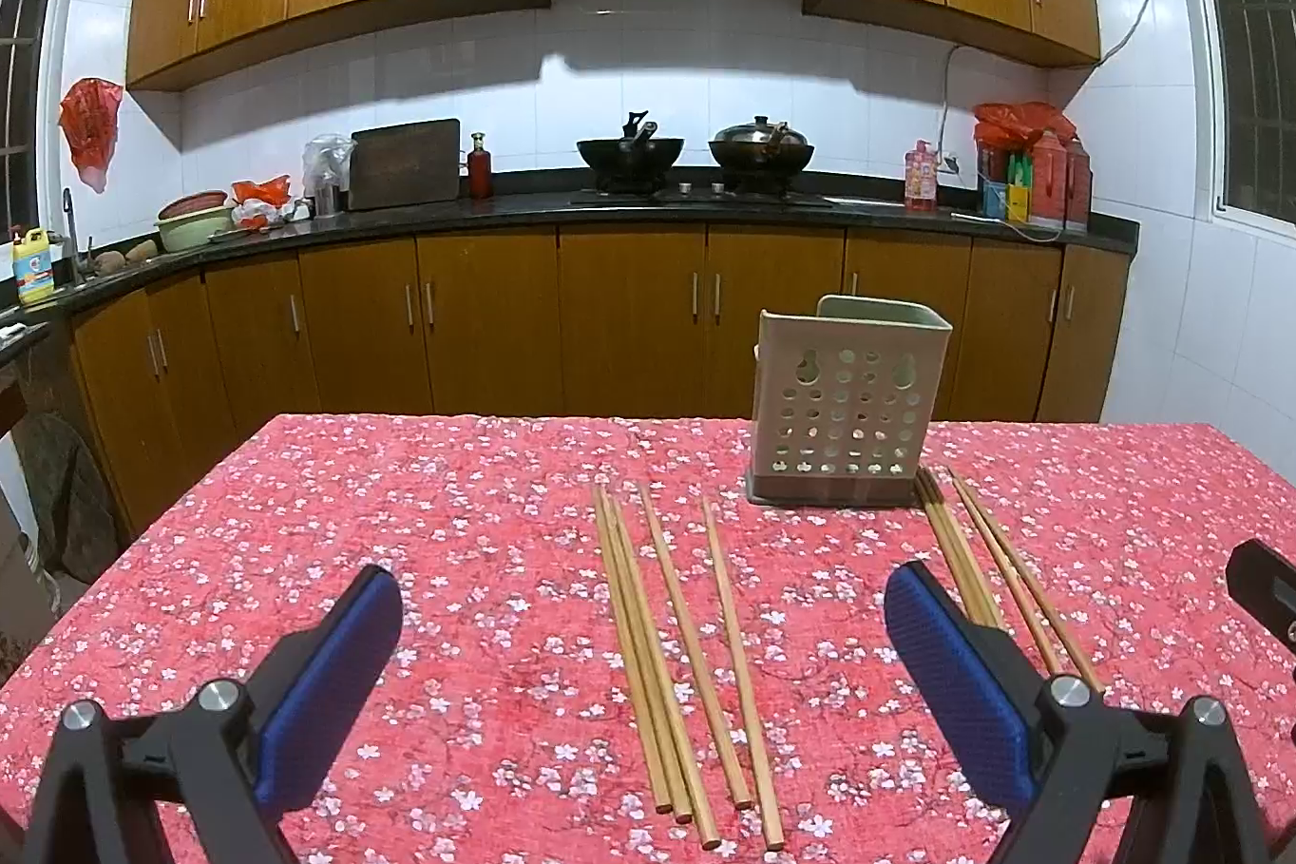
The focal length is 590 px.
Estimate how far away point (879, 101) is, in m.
1.790
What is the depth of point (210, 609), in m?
0.278
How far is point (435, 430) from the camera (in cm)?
52.6
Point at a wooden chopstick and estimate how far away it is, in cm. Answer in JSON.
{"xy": [719, 563], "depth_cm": 35.0}
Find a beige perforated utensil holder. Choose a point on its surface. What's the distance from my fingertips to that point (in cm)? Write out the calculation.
Where the fingertips would meet: at (645, 561), depth ≈ 13.1 cm
Beige perforated utensil holder: at (846, 387), depth ≈ 37.5 cm
Ahead = object depth - fingertip depth = 37.5 - 13.1 = 24.4 cm
Right of the fingertips ≈ 13.4 cm
Down from the fingertips ≈ -4.9 cm
Straight-line distance = √(ahead² + right² + down²) = √(24.4² + 13.4² + (-4.9)²) = 28.3 cm
